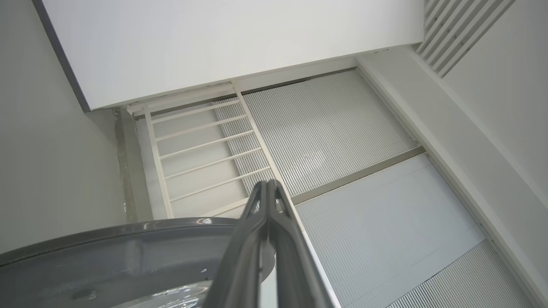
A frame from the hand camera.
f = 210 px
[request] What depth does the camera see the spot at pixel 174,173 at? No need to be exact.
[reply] 1.3 m
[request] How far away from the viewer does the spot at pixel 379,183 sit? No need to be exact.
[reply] 1.3 m
